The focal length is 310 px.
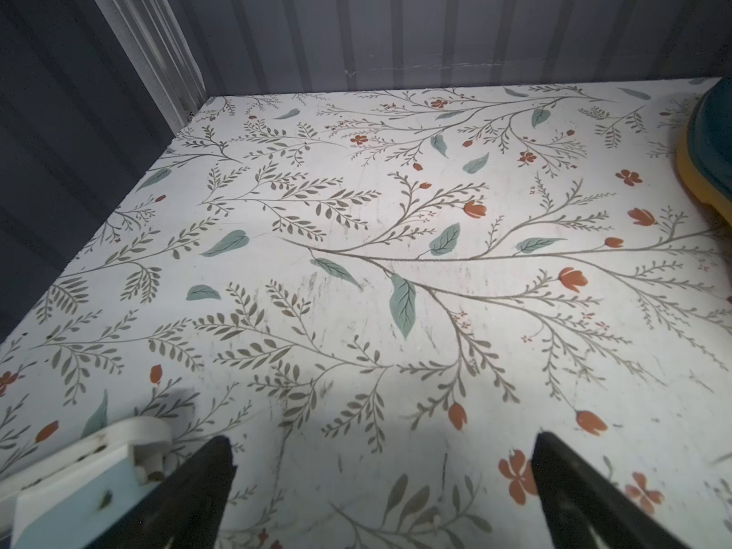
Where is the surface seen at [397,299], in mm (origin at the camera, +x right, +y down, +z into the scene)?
(18, 13, 174)

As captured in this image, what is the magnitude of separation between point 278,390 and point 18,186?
26.9cm

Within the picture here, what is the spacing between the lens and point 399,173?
0.791 ft

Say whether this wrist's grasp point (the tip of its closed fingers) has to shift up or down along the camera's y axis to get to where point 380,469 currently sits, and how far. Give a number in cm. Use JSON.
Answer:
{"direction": "down", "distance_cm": 2.6}

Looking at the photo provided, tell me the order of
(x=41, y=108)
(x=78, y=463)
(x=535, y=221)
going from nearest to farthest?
1. (x=78, y=463)
2. (x=535, y=221)
3. (x=41, y=108)

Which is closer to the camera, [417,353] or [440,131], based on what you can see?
[417,353]

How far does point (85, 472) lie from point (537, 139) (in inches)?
12.83

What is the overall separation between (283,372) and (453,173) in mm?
179

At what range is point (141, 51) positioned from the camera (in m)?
0.341

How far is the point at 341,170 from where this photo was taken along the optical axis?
9.91 inches

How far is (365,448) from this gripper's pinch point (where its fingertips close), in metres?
0.043

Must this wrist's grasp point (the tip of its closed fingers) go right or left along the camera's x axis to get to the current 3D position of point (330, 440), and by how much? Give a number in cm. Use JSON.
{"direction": "left", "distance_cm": 2.0}

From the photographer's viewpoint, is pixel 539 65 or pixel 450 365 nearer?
pixel 450 365

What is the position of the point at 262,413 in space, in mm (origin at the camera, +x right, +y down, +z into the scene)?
(-48, 61, 147)

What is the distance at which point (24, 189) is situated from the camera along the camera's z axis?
25.2cm

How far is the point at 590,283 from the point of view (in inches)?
6.49

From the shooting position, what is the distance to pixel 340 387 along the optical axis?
149 millimetres

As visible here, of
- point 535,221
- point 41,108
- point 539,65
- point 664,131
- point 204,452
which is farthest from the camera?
point 539,65

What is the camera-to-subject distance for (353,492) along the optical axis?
0.125 meters

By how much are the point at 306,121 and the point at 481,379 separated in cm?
27.3

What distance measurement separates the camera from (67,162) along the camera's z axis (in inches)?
11.07

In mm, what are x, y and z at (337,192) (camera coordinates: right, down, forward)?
(-21, -59, 236)

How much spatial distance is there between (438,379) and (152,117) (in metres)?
0.421

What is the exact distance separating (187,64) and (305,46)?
0.479ft

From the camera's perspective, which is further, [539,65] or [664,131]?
[539,65]

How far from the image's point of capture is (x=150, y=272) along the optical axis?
0.209 metres

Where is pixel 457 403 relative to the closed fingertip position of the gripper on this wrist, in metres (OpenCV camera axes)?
(0.037, 0.005, 0.043)
